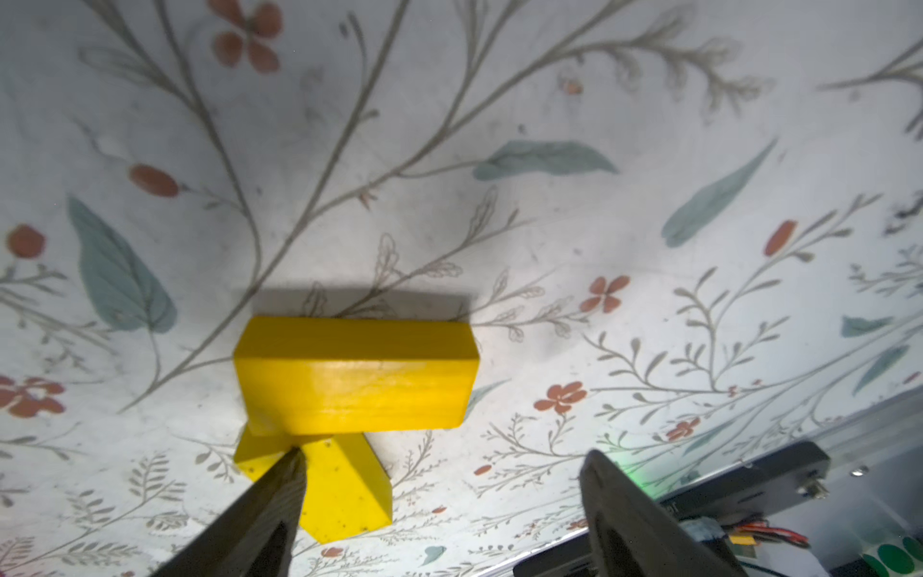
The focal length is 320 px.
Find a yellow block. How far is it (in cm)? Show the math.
Location: (328, 375)
Opposite edges: (238, 376), (475, 376)
Span in the image = 475 - 238 = 237 px
True span ≈ 5.9 cm
Distance = focal length × true span / span in the image = 320 × 5.9 / 237 = 8.0 cm
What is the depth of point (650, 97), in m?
0.070
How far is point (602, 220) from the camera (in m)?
0.085
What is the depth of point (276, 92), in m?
0.060
